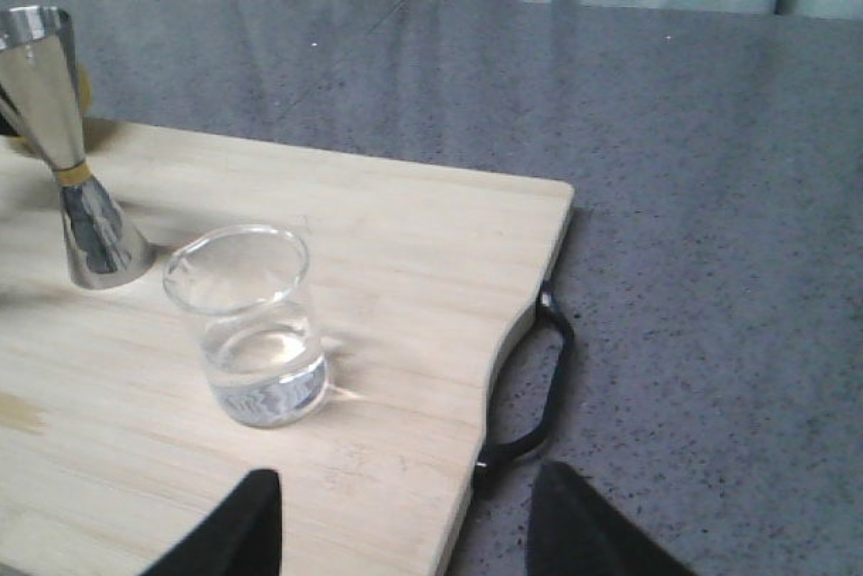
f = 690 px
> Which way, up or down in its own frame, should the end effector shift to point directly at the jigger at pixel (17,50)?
Up.
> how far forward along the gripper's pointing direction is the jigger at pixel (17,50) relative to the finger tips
18.5cm.
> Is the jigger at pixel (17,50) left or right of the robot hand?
Left.
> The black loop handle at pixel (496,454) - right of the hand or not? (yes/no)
Yes.
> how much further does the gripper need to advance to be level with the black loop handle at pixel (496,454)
11.7cm.
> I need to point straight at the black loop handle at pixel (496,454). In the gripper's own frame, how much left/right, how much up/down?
3.0cm right and 5.9cm down.
